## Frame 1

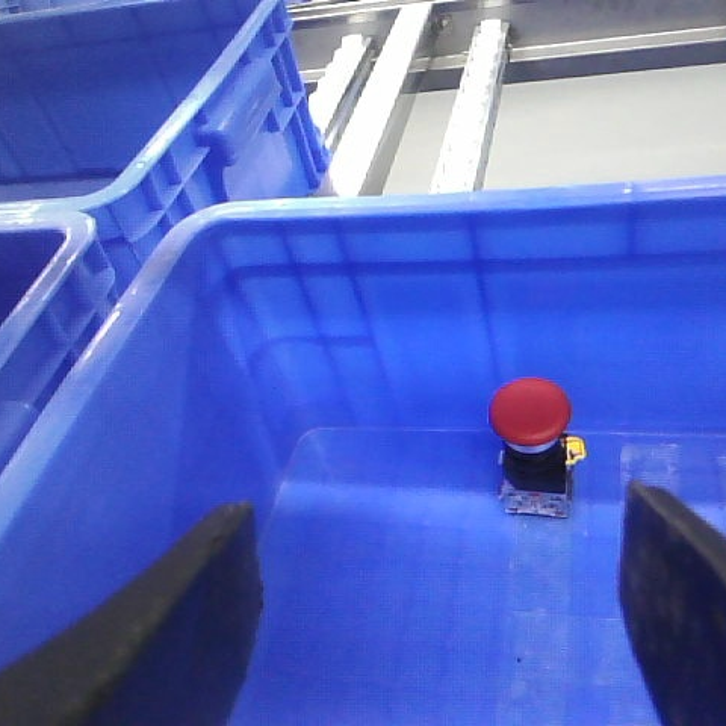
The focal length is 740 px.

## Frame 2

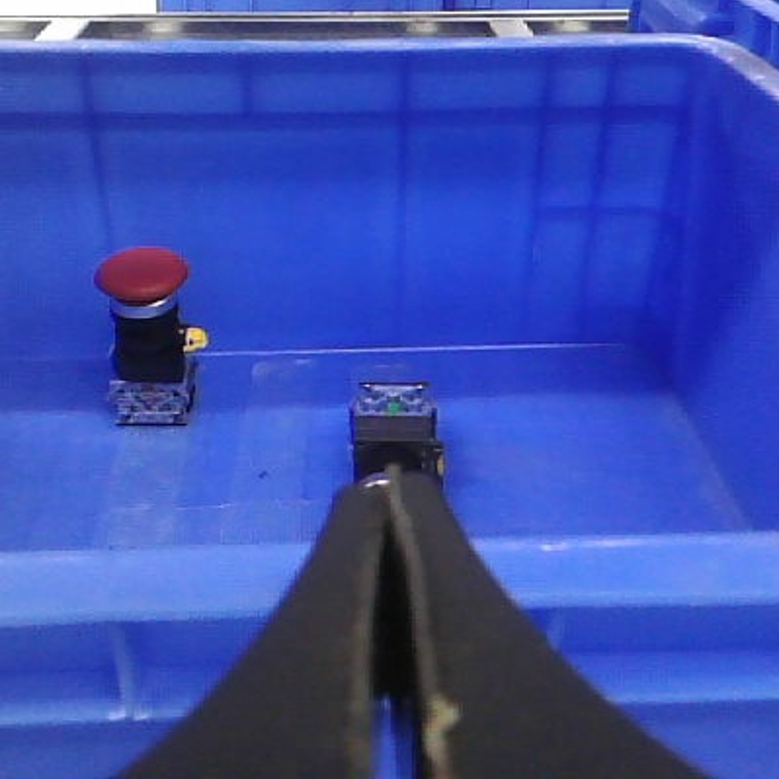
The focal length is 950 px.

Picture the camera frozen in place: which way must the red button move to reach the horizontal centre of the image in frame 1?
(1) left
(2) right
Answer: 1
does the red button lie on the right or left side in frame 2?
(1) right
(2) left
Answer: 2
